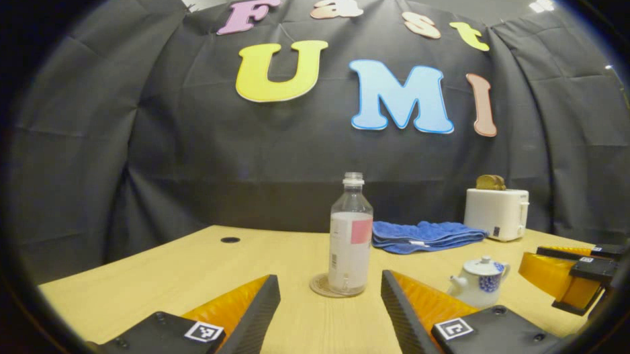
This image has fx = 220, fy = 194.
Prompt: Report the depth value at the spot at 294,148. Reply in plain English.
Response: The spot at 294,148 appears at a camera distance of 697 millimetres.

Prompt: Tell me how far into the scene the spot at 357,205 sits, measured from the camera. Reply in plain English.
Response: From where the picture was taken, the spot at 357,205 is about 297 millimetres away.

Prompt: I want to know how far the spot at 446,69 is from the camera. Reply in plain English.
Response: The estimated depth of the spot at 446,69 from the camera is 700 millimetres.

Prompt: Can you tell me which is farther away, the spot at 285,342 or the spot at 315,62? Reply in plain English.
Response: Out of the spot at 285,342 and the spot at 315,62, the one further from the camera is the spot at 315,62.

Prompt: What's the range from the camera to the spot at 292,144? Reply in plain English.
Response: Looking through the camera, the spot at 292,144 is about 699 millimetres away.

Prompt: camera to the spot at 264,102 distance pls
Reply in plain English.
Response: The range from the camera to the spot at 264,102 is 714 millimetres.

